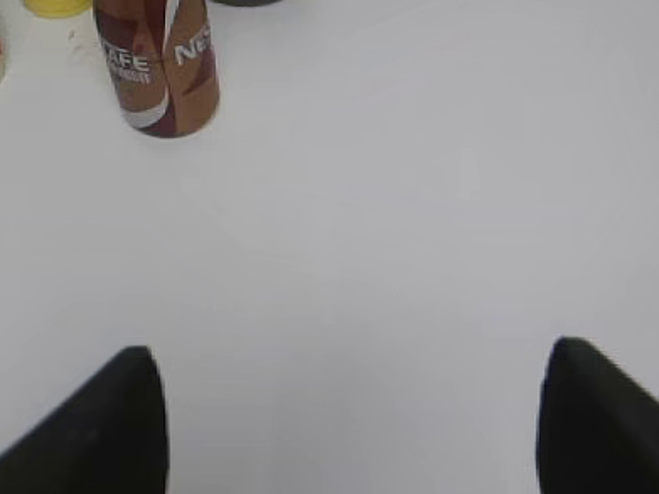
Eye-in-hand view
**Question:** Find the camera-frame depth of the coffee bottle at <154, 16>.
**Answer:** 400 millimetres

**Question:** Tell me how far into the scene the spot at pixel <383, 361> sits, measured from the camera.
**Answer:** 380 millimetres

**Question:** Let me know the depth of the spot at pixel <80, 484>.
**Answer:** 89 millimetres

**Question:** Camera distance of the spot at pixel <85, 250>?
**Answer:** 420 millimetres

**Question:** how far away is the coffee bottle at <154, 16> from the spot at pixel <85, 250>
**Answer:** 120 millimetres

